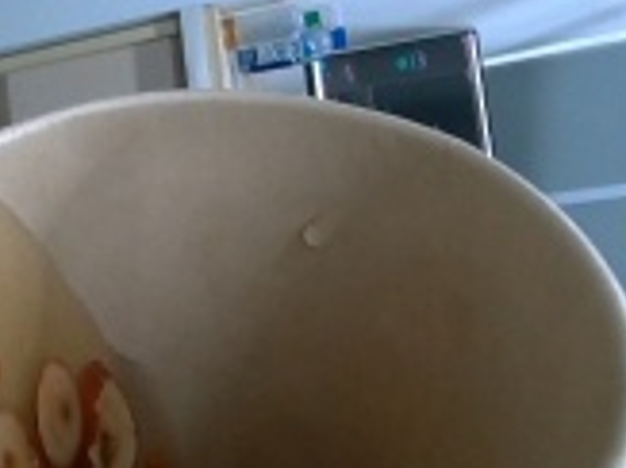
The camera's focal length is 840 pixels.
> How far away does the spot at (581, 205) sit from the point where this was shot? No need to be exact.
Approximately 2.0 meters.
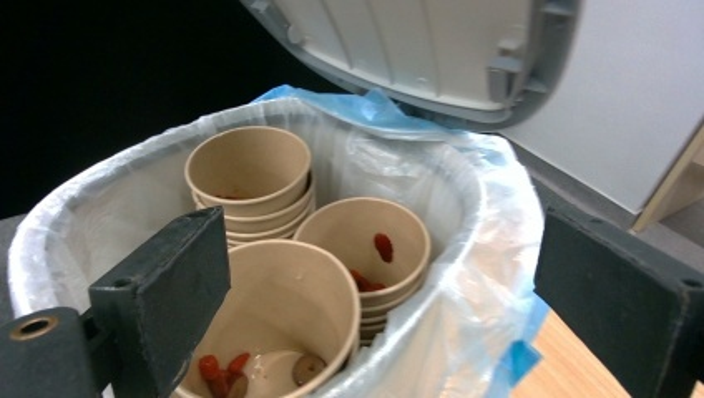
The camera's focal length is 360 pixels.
> How far away does the spot at (148, 90) sit from the point where this was shot? No need to be exact.
Approximately 0.8 meters.
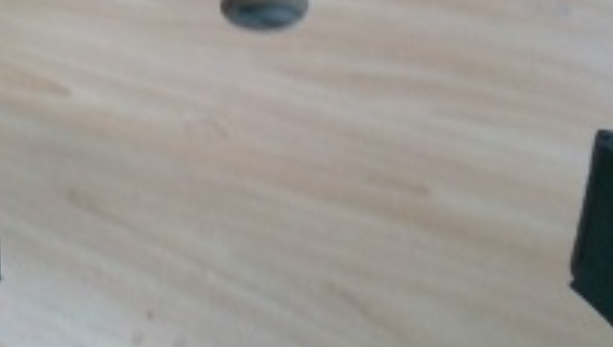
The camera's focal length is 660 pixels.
> How far away does the spot at (55, 61) sit from the point where this was shot? No need to be exact.
Approximately 0.3 meters.
